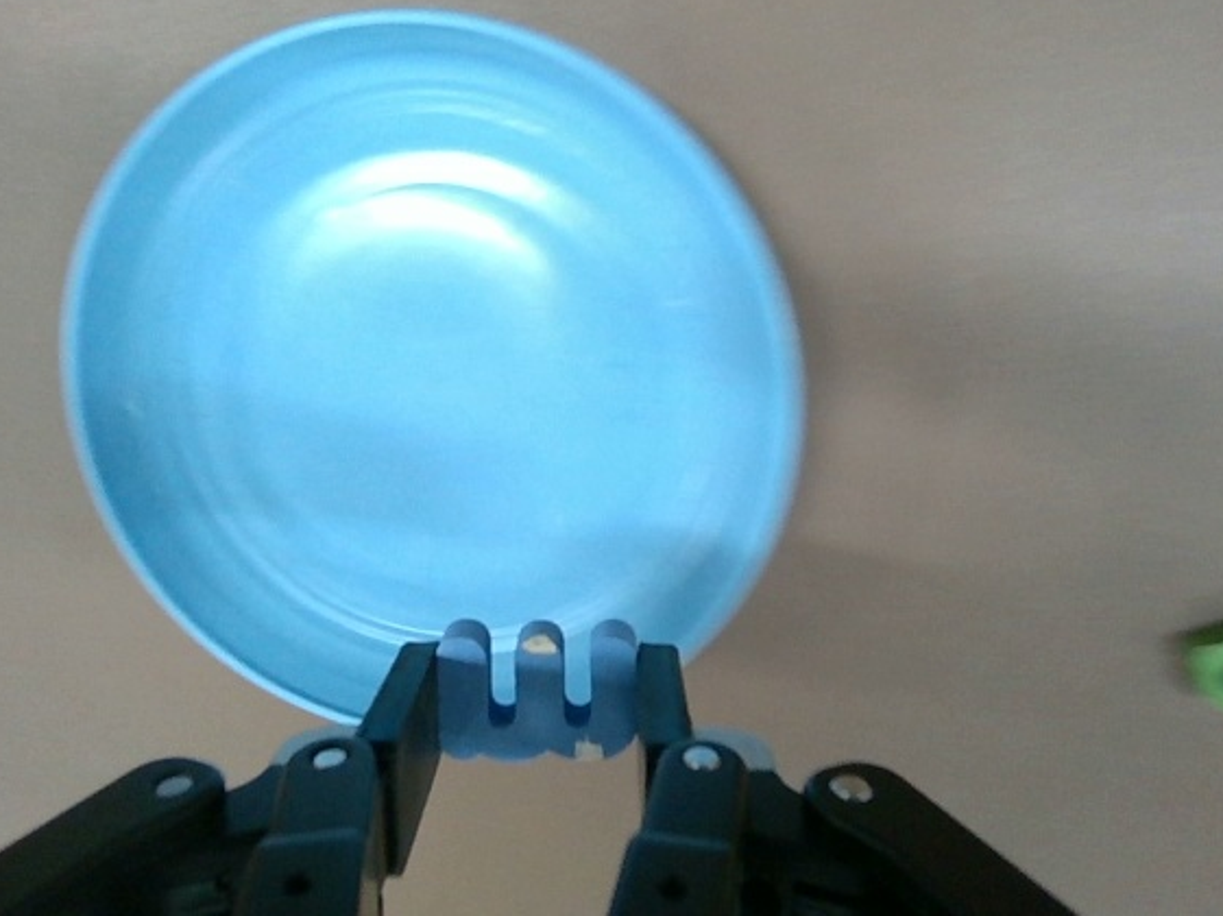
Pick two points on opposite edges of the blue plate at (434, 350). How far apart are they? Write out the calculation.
Real size ≈ 19.7 cm
Opposite edges: (70, 421), (780, 283)
Size in pixels = √((780 - 70)² + (421 - 283)²) = 723 px
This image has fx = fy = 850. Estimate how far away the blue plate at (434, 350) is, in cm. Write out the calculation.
Distance from the camera = focal length × real size / size in pixels = 850 × 19.7 / 723 = 23.2 cm
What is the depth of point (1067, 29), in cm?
21.0
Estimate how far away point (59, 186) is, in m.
0.25
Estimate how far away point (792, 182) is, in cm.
22.6
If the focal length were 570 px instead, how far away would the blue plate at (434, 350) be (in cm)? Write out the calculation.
Distance from the camera = focal length × real size / size in pixels = 570 × 19.7 / 723 = 15.5 cm
